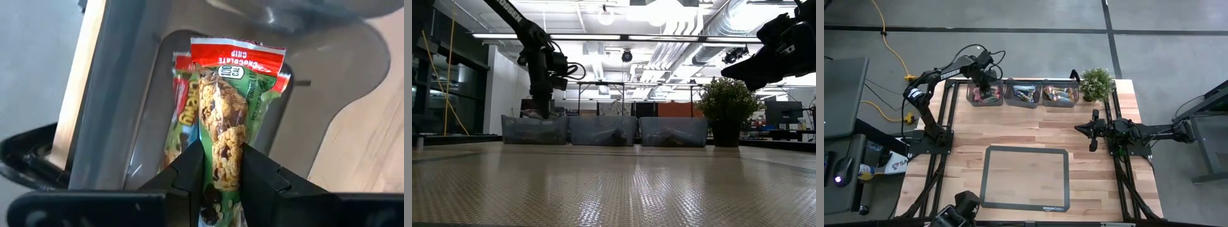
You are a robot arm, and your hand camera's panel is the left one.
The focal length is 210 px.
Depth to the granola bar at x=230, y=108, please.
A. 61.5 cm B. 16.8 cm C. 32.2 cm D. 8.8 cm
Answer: D
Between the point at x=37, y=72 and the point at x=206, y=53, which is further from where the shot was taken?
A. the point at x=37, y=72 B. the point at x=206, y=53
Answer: A
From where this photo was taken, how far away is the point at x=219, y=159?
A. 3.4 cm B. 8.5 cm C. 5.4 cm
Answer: B
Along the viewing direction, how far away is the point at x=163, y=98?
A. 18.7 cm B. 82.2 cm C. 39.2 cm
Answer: A
